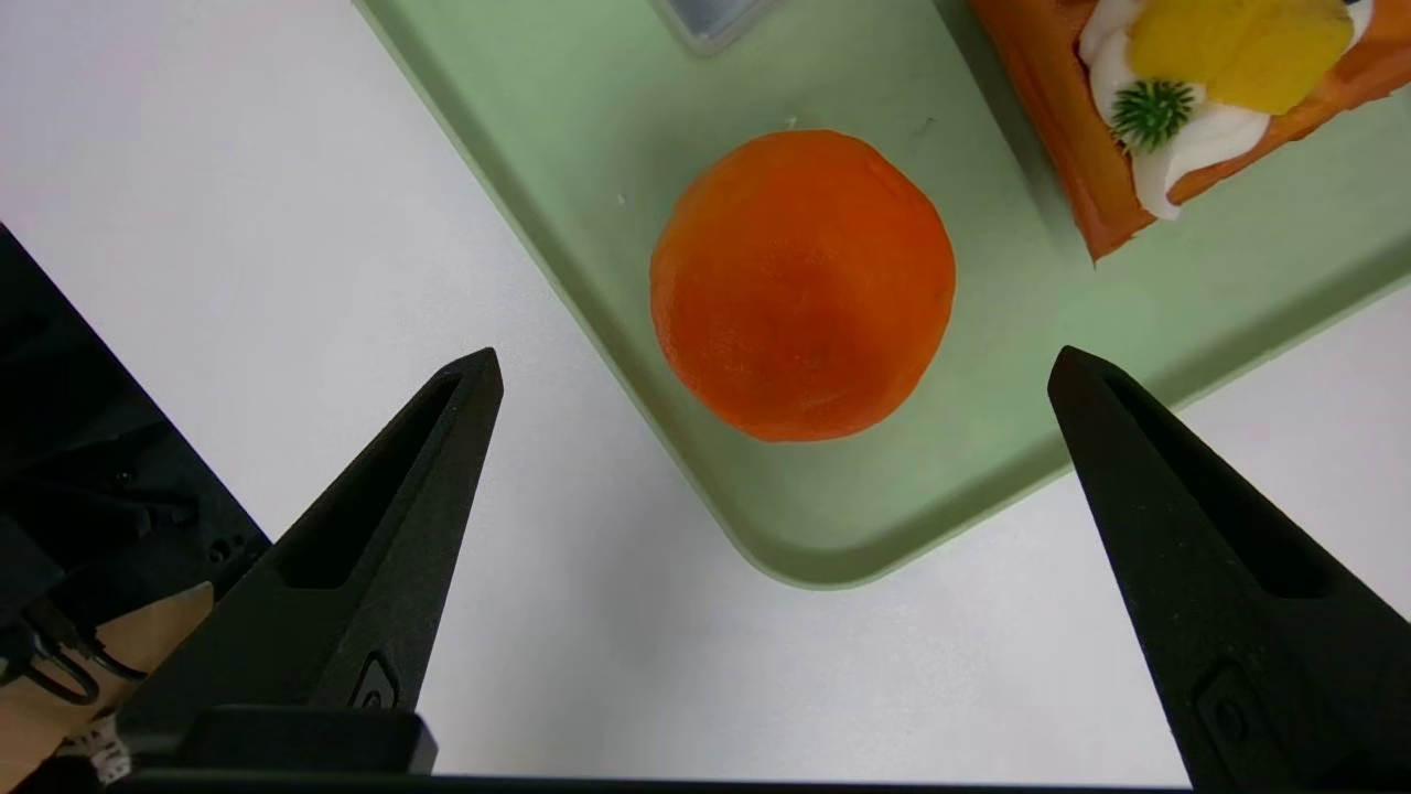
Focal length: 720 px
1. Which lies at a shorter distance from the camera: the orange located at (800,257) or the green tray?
the orange
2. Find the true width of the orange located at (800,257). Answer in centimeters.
6.8 centimeters
